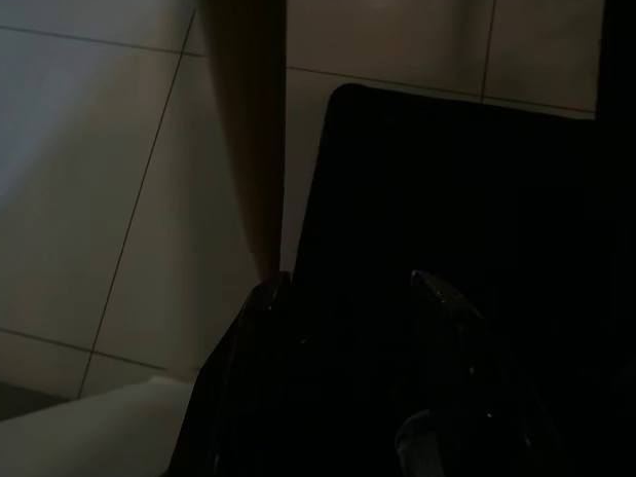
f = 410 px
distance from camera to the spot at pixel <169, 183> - 31.0 inches
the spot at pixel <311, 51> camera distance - 32.4 inches
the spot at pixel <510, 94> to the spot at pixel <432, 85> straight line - 5.9 inches
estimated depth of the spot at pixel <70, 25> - 34.7 inches
